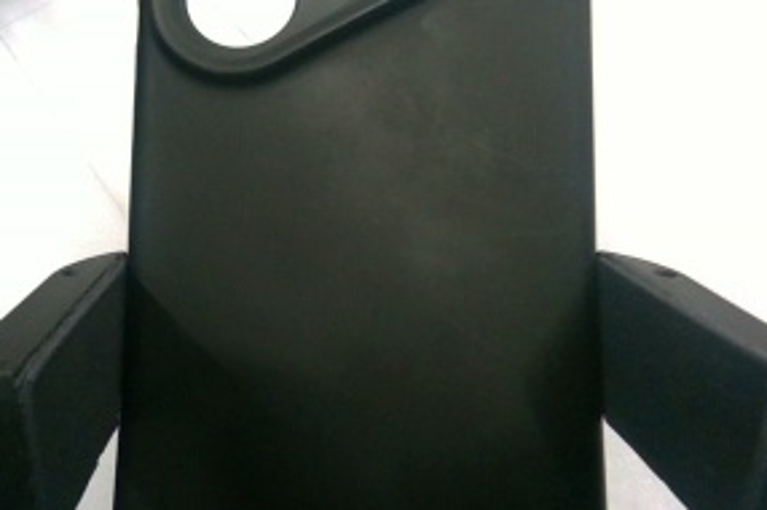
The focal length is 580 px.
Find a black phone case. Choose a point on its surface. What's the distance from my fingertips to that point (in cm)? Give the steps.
Where the fingertips would meet: pixel (347, 302), depth ≈ 11.2 cm
Black phone case: pixel (360, 420), depth ≈ 7.6 cm
Forward = object depth - fingertip depth = 7.6 - 11.2 = -3.6 cm
Right of the fingertips ≈ -0.1 cm
Down from the fingertips ≈ 1.3 cm
Distance = √(forward² + right² + down²) = √((-3.6)² + (-0.1)² + 1.3²) = 3.8 cm
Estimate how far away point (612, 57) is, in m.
0.240
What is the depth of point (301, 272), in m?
0.077
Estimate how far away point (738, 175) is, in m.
0.207
